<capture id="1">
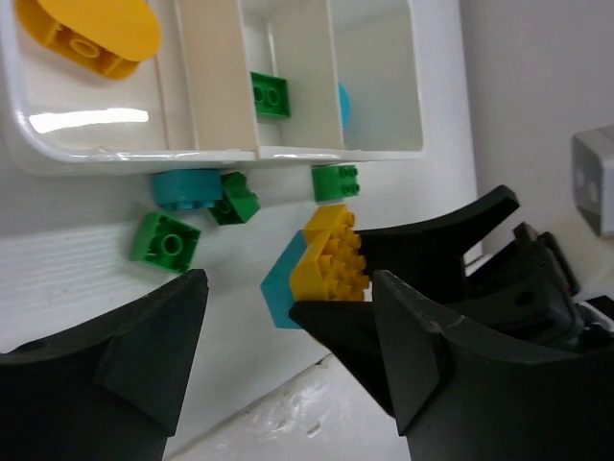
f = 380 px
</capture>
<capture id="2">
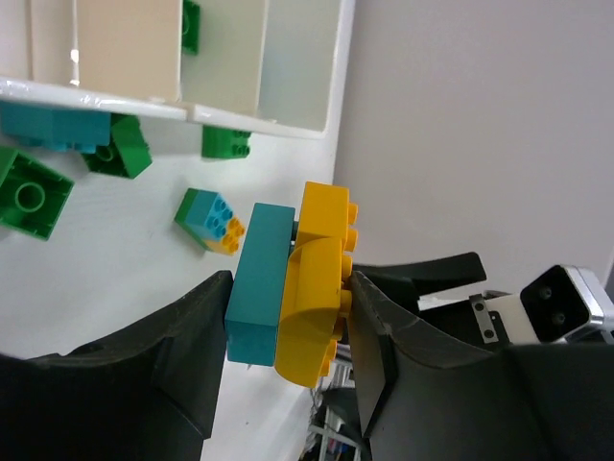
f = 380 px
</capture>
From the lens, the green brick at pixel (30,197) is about one hundred sixty-seven millimetres away.
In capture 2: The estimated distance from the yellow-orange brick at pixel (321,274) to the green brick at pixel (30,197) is one hundred thirty-eight millimetres.
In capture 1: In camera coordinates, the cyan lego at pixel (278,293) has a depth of two hundred five millimetres.
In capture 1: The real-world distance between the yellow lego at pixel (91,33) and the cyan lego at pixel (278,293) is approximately one hundred sixty-two millimetres.
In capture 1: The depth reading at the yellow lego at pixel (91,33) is one hundred eighty-five millimetres.
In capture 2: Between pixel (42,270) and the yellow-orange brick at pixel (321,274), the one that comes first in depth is the yellow-orange brick at pixel (321,274).
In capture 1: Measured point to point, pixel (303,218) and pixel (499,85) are five hundred sixty-seven millimetres apart.
